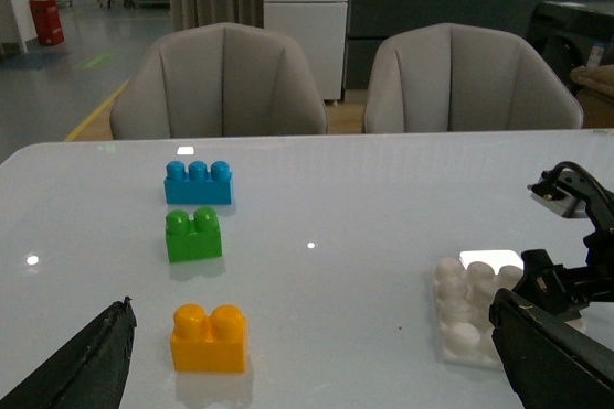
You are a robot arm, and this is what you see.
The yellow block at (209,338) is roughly 6.4 cm across.
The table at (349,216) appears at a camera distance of 61.8 cm.
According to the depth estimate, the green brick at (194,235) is 51.2 cm from the camera.
